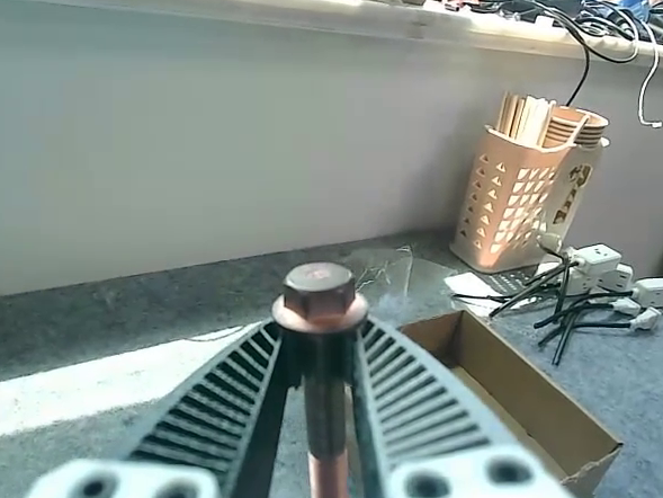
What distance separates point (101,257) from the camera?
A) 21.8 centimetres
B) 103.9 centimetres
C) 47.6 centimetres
C
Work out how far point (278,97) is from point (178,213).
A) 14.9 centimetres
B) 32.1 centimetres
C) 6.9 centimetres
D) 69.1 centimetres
A
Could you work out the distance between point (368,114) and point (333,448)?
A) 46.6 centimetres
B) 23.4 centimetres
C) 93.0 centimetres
A
